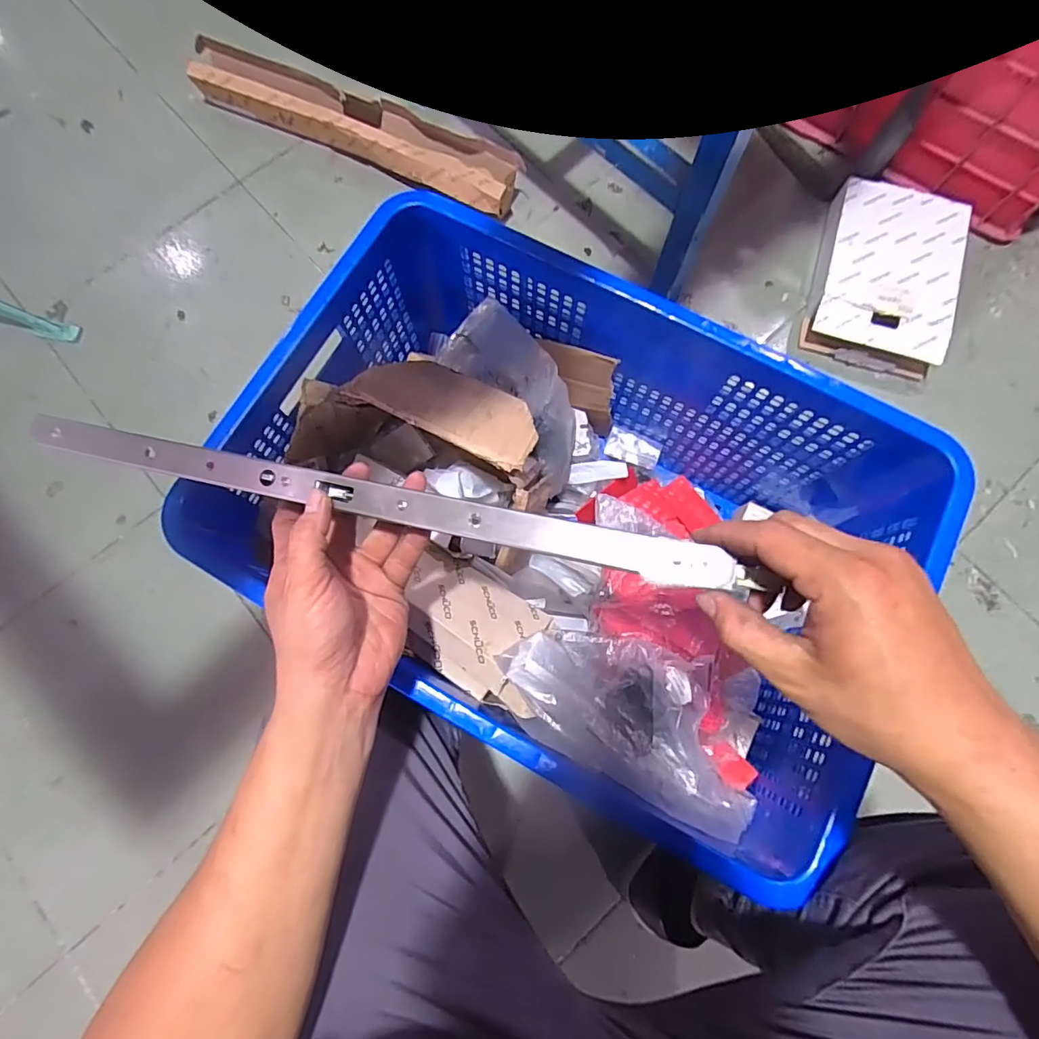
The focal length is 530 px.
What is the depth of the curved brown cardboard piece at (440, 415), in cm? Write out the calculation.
Edge pixels: (368, 368), (534, 448)
Actual size ~ 17.8 cm
Size in the image = sqrt((534 - 368)**2 + (448 - 368)**2) = 184 px
Depth = focal length * actual size / size in the image = 530 * 17.8 / 184 = 51.3 cm
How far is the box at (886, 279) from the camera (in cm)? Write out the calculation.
Edge pixels: (916, 189), (868, 368)
Actual size ~ 29.3 cm
Size in the image = sqrt((916 - 868)**2 + (368 - 189)**2) = 185 px
Depth = focal length * actual size / size in the image = 530 * 29.3 / 185 = 83.9 cm
